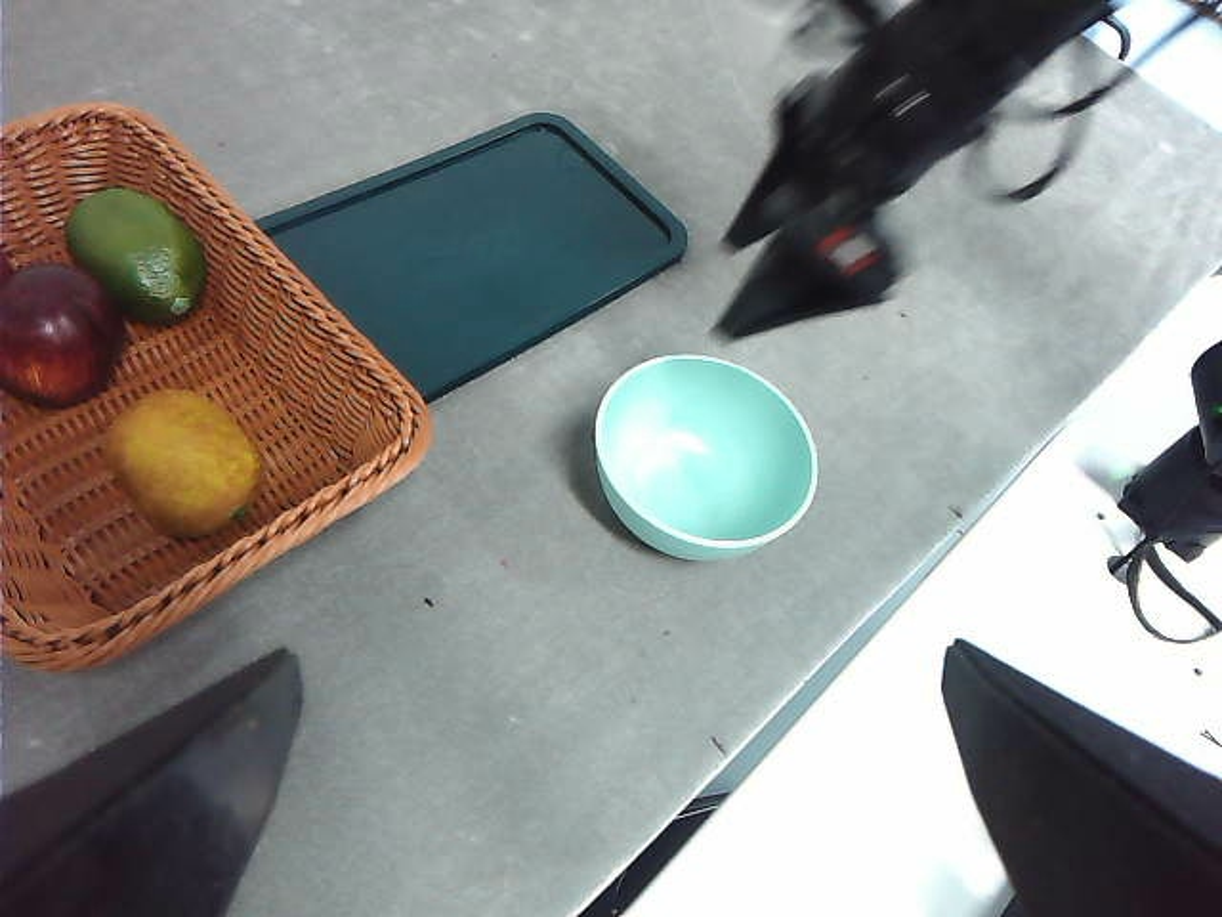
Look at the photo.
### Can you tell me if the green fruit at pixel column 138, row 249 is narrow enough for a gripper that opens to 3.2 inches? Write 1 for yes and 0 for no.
1

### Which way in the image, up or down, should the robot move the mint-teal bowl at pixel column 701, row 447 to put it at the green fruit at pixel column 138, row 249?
up

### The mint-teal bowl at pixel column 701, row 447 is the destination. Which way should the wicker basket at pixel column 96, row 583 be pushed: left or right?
right

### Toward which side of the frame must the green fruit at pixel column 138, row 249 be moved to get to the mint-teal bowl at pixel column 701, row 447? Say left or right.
right

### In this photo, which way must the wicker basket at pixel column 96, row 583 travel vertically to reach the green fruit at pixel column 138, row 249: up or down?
up

